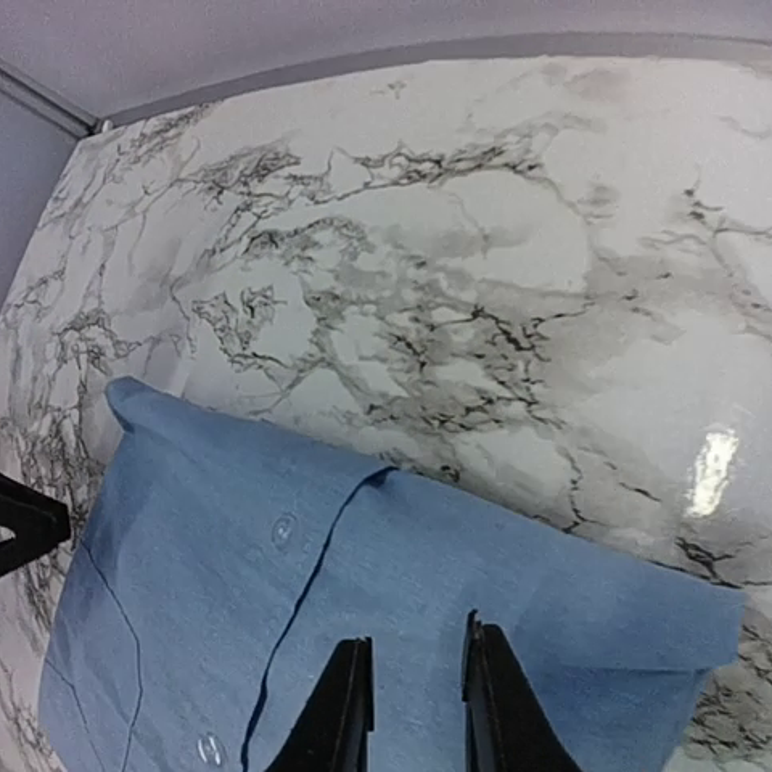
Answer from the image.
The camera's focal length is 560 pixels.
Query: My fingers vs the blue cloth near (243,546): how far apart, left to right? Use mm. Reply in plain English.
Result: In the left-right direction, the blue cloth near (243,546) is displaced from the claw by 60mm left.
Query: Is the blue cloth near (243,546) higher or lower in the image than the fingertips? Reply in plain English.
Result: The blue cloth near (243,546) is higher in the image.
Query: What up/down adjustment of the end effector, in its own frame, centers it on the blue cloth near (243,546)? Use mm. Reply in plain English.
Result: The TCP, moving up or down in gripper coordinates to center on the blue cloth near (243,546), needs to go 59mm down.
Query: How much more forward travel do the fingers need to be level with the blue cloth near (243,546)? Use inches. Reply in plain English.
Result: For the fingertips to be even with the blue cloth near (243,546), the arm must advance 3.7in.
